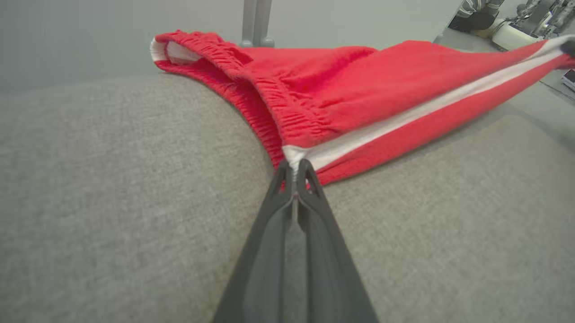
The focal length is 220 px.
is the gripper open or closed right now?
closed or nearly closed
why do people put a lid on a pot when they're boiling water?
a lid keeps the heat in, so the water boils faster.
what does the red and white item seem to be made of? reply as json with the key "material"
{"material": "fabric"}
Which is nearer to us in this shot, the spot at x=217, y=159 or the spot seen at x=256, y=22? Tell me briefly.
the spot at x=217, y=159
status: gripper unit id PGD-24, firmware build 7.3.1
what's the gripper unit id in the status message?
the gripper unit id is PGD-24.
Does the spot at x=133, y=65 lie beyond 20cm of the camera?
yep
the depth at the spot at x=373, y=154? Use cm. A rough figure will do. Tell me briefly.
About 13cm from the camera.
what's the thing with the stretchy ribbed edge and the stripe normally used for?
it looks like a piece of clothing, so it's normally used for wearing.
